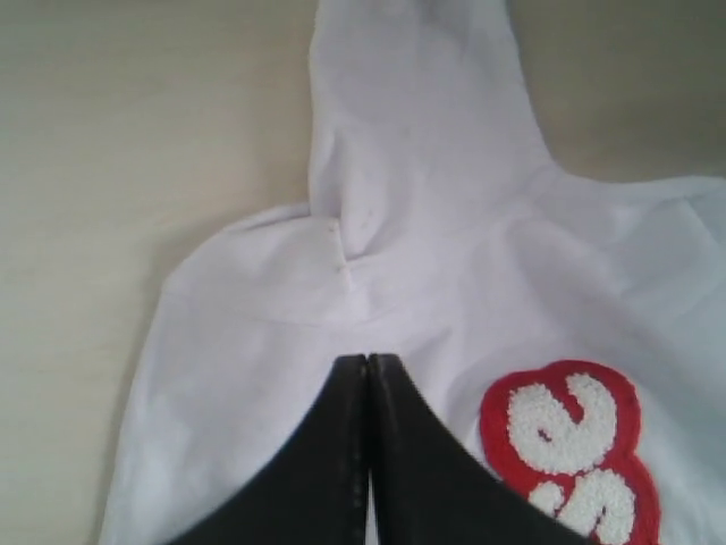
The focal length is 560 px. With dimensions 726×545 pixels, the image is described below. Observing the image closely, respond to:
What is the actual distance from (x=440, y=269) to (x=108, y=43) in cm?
20.4

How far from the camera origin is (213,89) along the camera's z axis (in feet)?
0.930

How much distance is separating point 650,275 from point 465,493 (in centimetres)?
23.3

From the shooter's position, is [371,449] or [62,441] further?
[62,441]

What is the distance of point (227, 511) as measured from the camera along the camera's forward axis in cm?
6.5

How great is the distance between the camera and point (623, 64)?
0.284 meters

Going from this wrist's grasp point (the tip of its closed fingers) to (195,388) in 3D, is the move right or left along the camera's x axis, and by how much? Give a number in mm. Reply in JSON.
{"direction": "left", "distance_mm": 78}

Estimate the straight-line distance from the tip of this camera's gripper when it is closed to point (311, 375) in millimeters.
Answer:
144

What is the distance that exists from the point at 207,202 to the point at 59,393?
0.110 metres

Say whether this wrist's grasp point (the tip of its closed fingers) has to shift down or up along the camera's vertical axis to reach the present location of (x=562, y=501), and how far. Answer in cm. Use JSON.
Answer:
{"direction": "down", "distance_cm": 7.9}

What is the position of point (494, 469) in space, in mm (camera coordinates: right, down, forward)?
(59, 99, 250)

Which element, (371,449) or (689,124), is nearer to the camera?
(371,449)

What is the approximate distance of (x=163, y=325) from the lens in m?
0.263

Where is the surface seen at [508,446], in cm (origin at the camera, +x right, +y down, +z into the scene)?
(6.6, 8.9, 25.2)

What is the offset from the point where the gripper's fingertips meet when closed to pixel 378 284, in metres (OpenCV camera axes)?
(0.007, -0.014, 0.146)

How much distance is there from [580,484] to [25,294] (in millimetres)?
268

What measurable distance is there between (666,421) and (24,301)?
0.298 m

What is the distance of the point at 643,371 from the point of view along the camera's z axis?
0.258 m

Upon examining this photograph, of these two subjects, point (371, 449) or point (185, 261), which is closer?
point (371, 449)

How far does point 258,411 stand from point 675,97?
9.99 inches

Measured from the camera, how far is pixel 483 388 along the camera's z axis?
257mm

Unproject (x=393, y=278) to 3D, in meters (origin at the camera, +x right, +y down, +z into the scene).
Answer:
(0.015, 0.015, 0.266)

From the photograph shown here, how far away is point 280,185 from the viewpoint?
274mm

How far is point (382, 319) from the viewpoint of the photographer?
26.3 cm

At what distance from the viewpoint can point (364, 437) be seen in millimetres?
91
